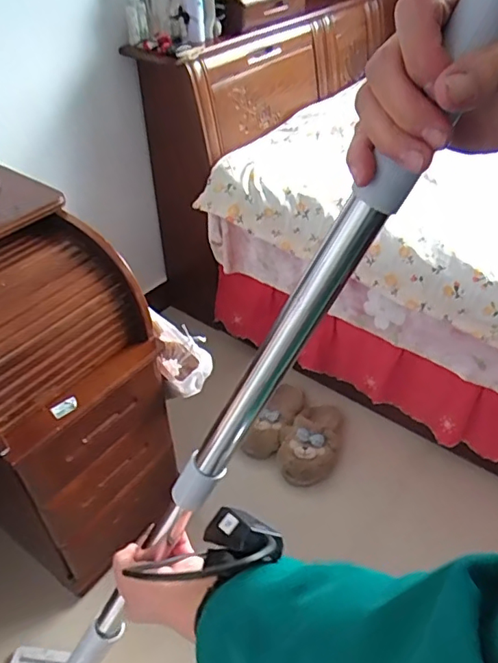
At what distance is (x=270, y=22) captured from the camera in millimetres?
1421

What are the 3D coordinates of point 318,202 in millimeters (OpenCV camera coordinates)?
(163, -300, 1246)

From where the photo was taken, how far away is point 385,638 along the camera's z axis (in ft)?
0.83

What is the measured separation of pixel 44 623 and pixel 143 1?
1.37 meters

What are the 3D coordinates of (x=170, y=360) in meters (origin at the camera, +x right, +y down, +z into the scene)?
(-0.160, 0.060, 1.105)

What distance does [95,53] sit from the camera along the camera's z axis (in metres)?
1.29

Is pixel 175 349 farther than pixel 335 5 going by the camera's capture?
No

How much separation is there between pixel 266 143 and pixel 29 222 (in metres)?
0.74

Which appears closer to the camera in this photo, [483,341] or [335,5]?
[483,341]

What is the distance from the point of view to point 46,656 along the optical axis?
1.05m

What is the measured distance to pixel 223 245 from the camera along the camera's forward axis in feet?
4.55

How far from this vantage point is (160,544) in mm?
463

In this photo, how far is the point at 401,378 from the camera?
1310 mm

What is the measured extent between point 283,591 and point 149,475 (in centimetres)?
84.9

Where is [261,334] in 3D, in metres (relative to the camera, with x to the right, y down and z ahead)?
(0.035, 0.008, 1.515)

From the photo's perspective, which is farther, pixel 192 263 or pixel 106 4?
pixel 192 263

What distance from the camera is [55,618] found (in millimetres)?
1126

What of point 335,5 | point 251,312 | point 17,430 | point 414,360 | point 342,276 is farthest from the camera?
point 335,5

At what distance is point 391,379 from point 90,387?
2.485 ft

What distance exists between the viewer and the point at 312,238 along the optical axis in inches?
49.53

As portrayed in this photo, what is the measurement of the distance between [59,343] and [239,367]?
0.76 metres

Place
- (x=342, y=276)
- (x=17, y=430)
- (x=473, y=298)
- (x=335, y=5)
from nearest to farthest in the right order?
(x=342, y=276) < (x=17, y=430) < (x=473, y=298) < (x=335, y=5)

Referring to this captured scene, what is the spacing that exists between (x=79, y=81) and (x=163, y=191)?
0.33 m
